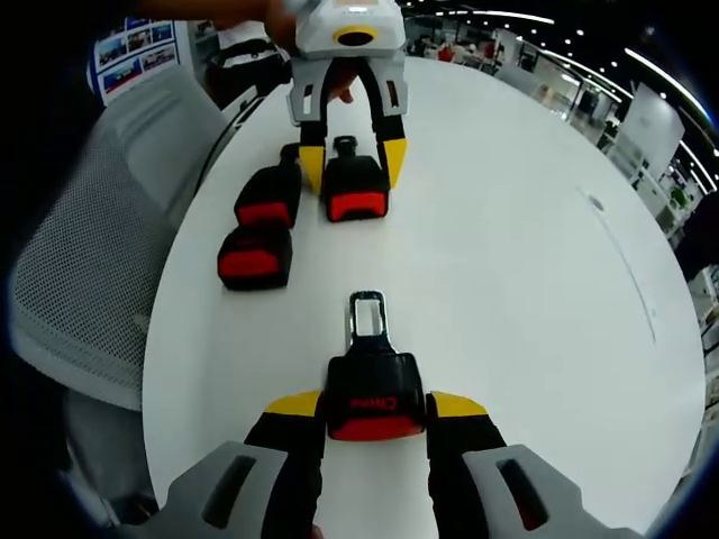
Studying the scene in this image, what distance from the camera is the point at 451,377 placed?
5.36 inches

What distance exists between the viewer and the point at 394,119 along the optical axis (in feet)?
0.573

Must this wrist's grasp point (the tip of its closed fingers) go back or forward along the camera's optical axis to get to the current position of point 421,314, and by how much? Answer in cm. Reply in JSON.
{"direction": "forward", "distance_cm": 3.3}

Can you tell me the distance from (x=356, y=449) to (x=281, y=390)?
2.31 inches

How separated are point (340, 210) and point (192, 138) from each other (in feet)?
0.975

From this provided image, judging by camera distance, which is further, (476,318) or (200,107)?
(200,107)

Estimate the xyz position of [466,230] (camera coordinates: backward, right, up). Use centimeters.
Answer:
(-19.9, 9.0, 4.3)

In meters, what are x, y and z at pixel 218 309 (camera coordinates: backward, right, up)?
(-0.156, -0.113, -0.024)

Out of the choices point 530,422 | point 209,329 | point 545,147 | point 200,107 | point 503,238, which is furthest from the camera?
point 545,147

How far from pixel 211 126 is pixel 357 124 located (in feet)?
0.827

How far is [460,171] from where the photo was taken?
0.820 ft

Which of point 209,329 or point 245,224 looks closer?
point 209,329

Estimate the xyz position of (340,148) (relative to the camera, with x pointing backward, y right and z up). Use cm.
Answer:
(-25.1, -3.0, 15.4)

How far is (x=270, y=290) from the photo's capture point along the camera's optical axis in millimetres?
165

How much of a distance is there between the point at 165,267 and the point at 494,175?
0.390 meters

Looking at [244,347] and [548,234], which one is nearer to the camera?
[244,347]

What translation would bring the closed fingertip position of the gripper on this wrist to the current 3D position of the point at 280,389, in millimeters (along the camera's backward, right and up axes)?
(-5, -58, -7)

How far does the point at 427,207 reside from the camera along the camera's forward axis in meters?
0.213

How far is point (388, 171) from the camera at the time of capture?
201 millimetres

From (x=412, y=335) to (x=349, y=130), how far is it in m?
0.295

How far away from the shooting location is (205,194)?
8.92 inches

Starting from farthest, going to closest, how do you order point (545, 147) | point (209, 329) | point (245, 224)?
point (545, 147) → point (245, 224) → point (209, 329)

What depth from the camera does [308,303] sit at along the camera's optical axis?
0.161 m

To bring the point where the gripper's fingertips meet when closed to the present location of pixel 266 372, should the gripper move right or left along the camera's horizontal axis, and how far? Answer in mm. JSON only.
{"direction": "left", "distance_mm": 68}

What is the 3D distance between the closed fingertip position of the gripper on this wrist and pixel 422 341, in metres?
0.045

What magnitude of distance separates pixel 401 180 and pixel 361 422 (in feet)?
0.726

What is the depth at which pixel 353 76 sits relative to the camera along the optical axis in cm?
17.2
